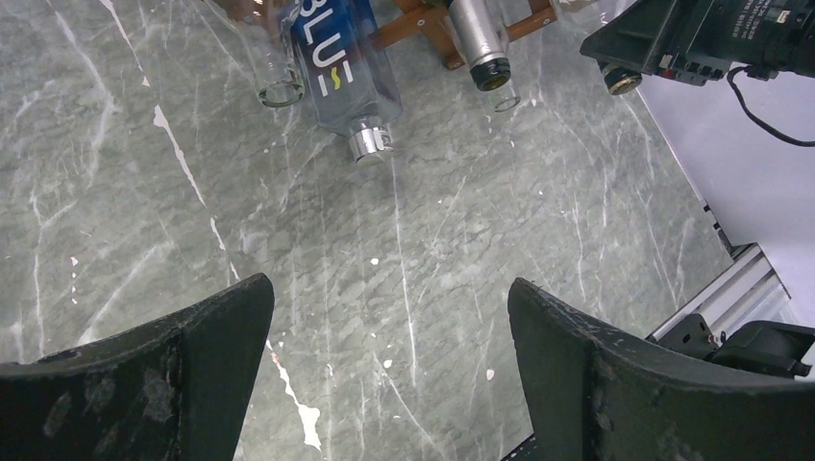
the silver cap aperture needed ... 3.3 centimetres
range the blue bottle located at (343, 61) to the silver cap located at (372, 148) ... 7.1 centimetres
